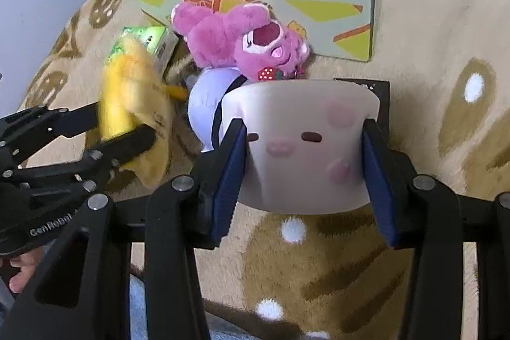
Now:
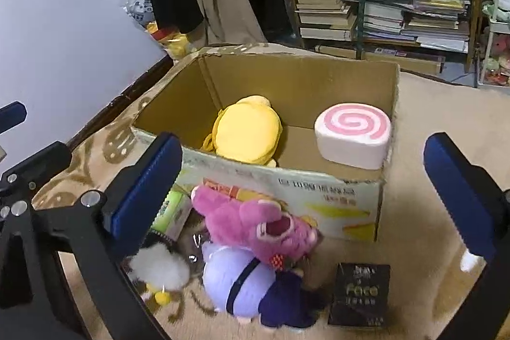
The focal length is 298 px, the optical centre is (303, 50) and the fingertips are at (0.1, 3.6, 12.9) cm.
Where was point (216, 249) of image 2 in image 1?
[200, 75]
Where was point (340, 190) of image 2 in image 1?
out of view
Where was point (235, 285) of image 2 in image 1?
[220, 104]
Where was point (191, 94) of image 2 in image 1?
out of view
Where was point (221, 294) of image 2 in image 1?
[205, 121]
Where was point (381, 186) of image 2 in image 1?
out of view
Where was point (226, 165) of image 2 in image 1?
out of view
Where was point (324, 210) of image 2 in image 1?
[312, 9]
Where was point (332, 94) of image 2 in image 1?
out of view
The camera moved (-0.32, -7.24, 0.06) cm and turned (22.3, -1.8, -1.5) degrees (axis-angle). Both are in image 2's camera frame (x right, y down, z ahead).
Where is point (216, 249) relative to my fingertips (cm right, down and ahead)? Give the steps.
Match in image 1: (200, 75)
Lens distortion: too large to triangulate
Depth by eye ≈ 23.8 cm
Right of the camera ≈ -8.6 cm
Down from the camera ≈ 19.7 cm
Offset = (right, down, depth) - fingertips = (-8.6, 19.7, 23.8) - (0.1, 3.6, 12.9) = (-8.7, 16.1, 10.9) cm
Between the fingers? no
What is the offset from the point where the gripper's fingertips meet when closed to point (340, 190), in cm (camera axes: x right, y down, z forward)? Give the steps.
Match in image 1: out of view, so can't triangulate
Depth by eye ≈ 18.8 cm
Right of the camera ≈ 2.6 cm
Down from the camera ≈ 9.6 cm
Offset = (right, down, depth) - fingertips = (2.6, 9.6, 18.8) - (0.1, 3.6, 12.9) = (2.5, 6.0, 5.9) cm
Between the fingers? no
